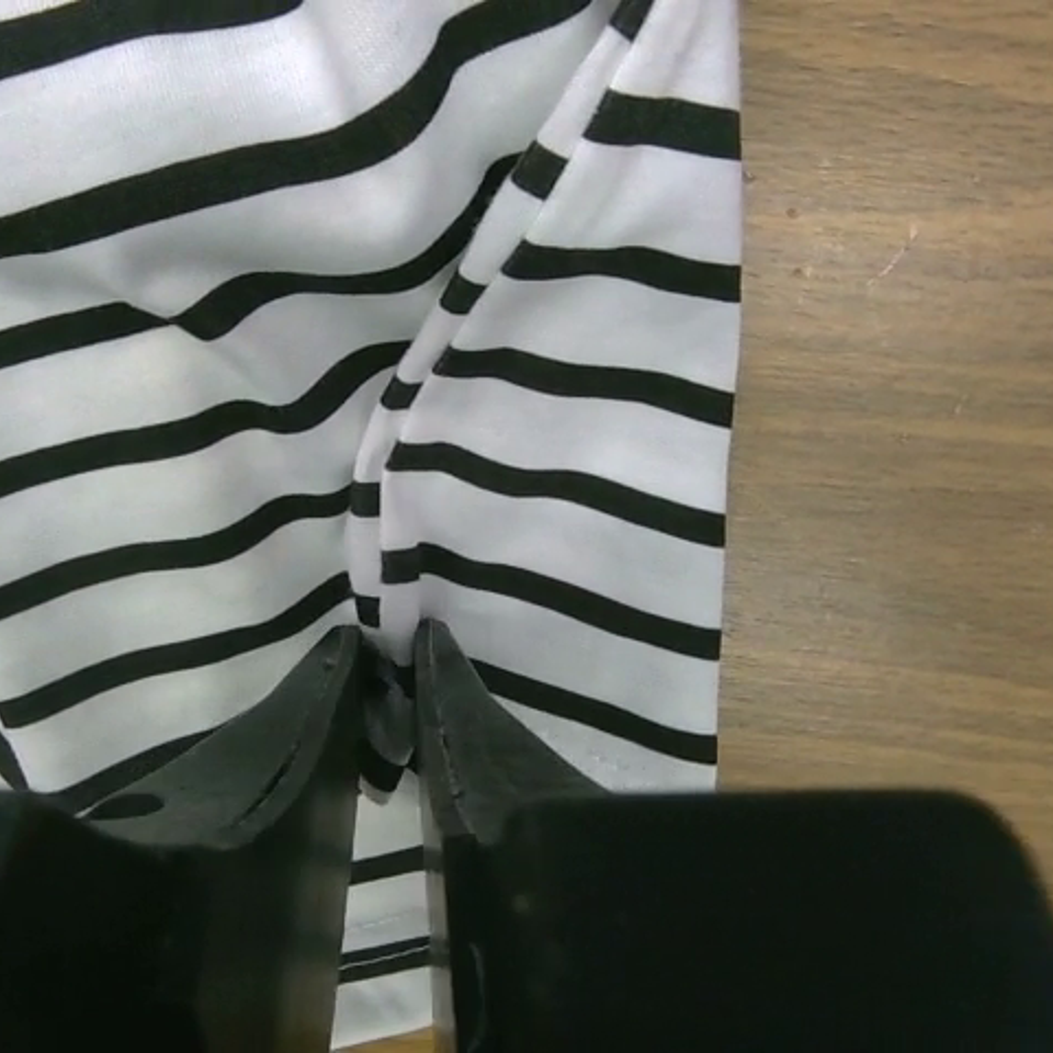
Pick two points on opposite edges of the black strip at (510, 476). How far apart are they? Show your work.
True span: about 5.2 cm
Edge pixels: (395, 449), (722, 527)
Span in the image = sqrt((722 - 395)^2 + (527 - 449)^2) = 336 px
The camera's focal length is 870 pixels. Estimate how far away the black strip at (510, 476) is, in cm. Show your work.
Distance from the camera = focal length * true span / span in the image = 870 * 5.2 / 336 = 13.5 cm
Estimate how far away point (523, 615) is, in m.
0.142
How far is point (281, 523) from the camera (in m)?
0.138
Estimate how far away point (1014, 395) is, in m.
0.135
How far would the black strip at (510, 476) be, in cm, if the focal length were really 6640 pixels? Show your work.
Distance from the camera = focal length * true span / span in the image = 6640 * 5.2 / 336 = 102.8 cm
